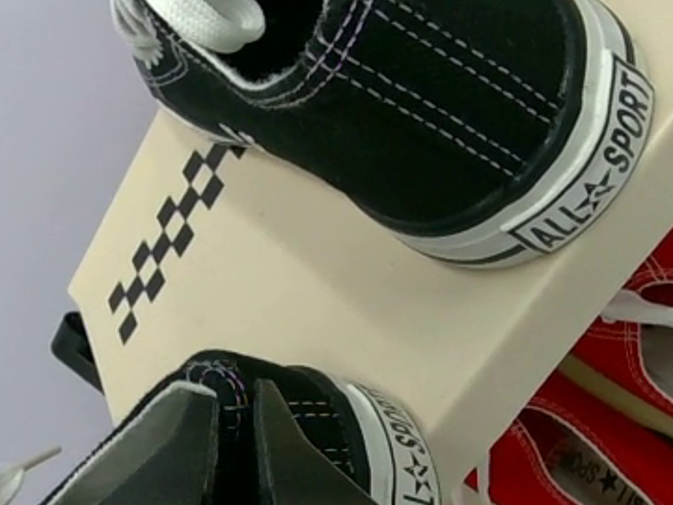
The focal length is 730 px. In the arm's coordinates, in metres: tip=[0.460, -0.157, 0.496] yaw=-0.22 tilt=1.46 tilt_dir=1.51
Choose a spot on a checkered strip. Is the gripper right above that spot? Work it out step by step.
Checkered strip: at (204, 185)
Going straight down, the gripper lands at: (359, 432)
Error right in the picture ≈ -0.096 m
Error up in the picture ≈ 0.139 m
Picture right, in the arm's axes = (cos(yaw), sin(yaw)) = (cos(-0.22), sin(-0.22)) = (0.976, -0.218)
Picture up, in the arm's axes = (-sin(yaw), cos(yaw)) = (0.218, 0.976)
Move = error right · picture right + error up · picture up = -0.096 · (0.976, -0.218) + 0.139 · (0.218, 0.976) = (-0.063, 0.157) m
New position = tip + move = (0.460, -0.157) + (-0.063, 0.157) = (0.397, 0.000) m
Distance to move = √((-0.063)² + 0.157²) = 0.169 m
Lined up (within 0.02 m)? 0.169 ≥ 0.02, so no
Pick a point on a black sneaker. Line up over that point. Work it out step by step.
Black sneaker: at (461, 92)
Going straight down, the gripper lands at: (359, 432)
Error right in the picture ≈ 0.063 m
Error up in the picture ≈ 0.036 m
Picture right, in the arm's axes = (cos(yaw), sin(yaw)) = (cos(-0.22), sin(-0.22)) = (0.976, -0.218)
Picture up, in the arm's axes = (-sin(yaw), cos(yaw)) = (0.218, 0.976)
Move = error right · picture right + error up · picture up = 0.063 · (0.976, -0.218) + 0.036 · (0.218, 0.976) = (0.069, 0.021) m
New position = tip + move = (0.460, -0.157) + (0.069, 0.021) = (0.529, -0.136) m
Distance to move = √(0.069² + 0.021²) = 0.072 m
Lined up before moving (within 0.02 m)? 0.072 ≥ 0.02, so no
